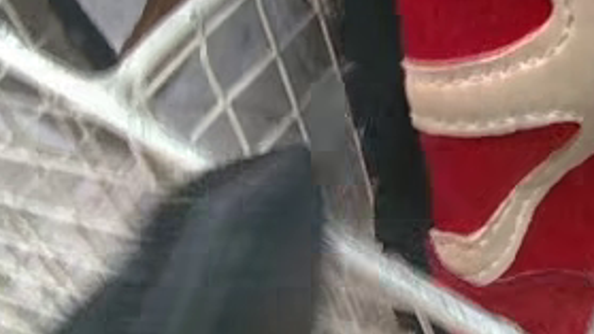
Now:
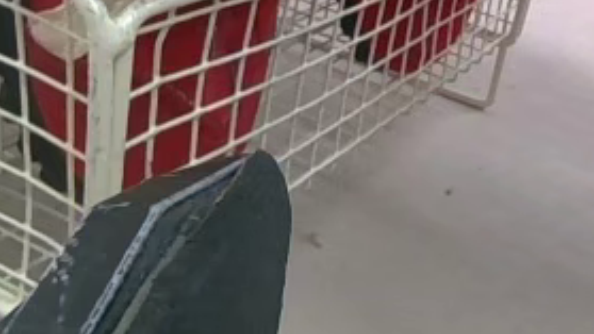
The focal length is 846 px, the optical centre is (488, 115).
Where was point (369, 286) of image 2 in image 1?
out of view
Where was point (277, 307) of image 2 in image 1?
on the gripper
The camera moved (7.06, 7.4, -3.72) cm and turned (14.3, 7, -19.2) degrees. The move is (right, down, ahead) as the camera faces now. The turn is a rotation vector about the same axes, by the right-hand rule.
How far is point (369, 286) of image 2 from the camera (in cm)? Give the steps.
Match in image 1: out of view, so can't triangulate
Depth by eye ≈ 26.0 cm
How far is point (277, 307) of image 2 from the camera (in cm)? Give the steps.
Match in image 1: it moves with the camera, so can't triangulate
Depth by eye ≈ 9.2 cm
